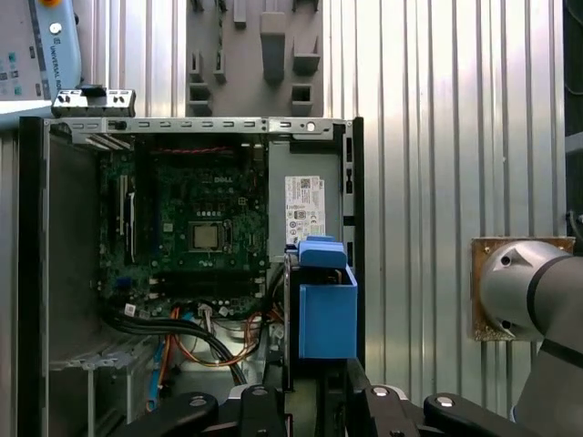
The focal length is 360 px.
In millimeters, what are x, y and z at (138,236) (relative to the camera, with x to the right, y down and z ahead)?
(-197, 17, 460)

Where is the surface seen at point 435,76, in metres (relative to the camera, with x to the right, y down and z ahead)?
(0.226, -0.229, 0.562)

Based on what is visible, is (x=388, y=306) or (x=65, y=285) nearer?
(x=65, y=285)

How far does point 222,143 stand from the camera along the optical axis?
0.40m

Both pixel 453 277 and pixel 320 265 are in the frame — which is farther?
pixel 453 277

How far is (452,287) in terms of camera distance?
0.56 metres

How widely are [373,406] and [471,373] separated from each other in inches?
21.80

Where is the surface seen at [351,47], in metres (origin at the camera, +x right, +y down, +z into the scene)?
(0.093, -0.273, 0.559)

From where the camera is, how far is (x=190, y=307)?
51.0 cm

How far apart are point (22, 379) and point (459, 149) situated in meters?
0.63

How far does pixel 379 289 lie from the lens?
1.811 ft

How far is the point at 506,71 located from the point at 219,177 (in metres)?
0.48

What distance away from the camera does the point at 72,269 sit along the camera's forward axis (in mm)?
439

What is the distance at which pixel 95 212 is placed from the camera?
1.678 ft

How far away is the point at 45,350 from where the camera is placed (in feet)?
1.21

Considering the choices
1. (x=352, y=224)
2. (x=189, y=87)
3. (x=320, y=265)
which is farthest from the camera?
(x=189, y=87)

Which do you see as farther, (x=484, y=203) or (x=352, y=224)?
(x=484, y=203)

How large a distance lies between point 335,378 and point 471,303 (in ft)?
1.66

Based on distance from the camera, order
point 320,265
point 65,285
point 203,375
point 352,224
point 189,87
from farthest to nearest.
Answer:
point 203,375 > point 189,87 > point 65,285 > point 352,224 > point 320,265

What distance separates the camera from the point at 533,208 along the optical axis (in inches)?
22.15

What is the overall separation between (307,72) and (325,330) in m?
0.50

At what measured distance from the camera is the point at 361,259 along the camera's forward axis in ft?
1.25

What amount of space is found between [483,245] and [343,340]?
0.51 m
